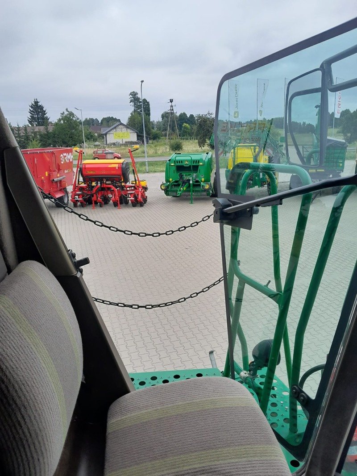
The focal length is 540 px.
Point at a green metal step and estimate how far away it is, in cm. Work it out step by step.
Position in the image: (170, 376)
Endpoints: (132, 381), (220, 371)
Apparent span = √((220 − 132)² + (381 − 371)²) = 89 px
Real span ≈ 45.7 cm
Depth = focal length × real span / apparent span = 540 × 45.7 / 89 = 277.3 cm
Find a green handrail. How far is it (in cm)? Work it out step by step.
Position in the image: (276, 267)
Endpoints: (265, 410), (269, 164)
Apparent span = √((269 − 265)² + (410 − 164)²) = 246 px
Real span ≈ 99.2 cm
Depth = focal length × real span / apparent span = 540 × 99.2 / 246 = 217.8 cm
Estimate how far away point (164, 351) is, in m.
3.573
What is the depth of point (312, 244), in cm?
199.5
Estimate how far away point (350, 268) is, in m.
1.892
